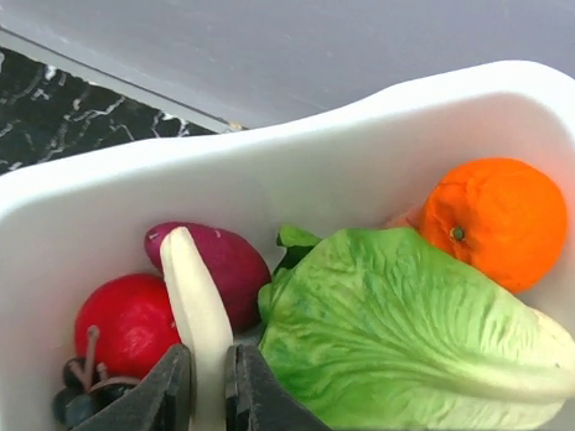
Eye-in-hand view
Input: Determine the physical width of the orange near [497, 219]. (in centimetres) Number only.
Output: 6.9
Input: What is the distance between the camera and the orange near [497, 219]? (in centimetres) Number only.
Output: 25.5
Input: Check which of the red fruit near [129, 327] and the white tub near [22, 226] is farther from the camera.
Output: red fruit
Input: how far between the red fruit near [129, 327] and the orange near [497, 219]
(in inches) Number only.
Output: 7.5
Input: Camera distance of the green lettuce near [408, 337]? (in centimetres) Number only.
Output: 25.4
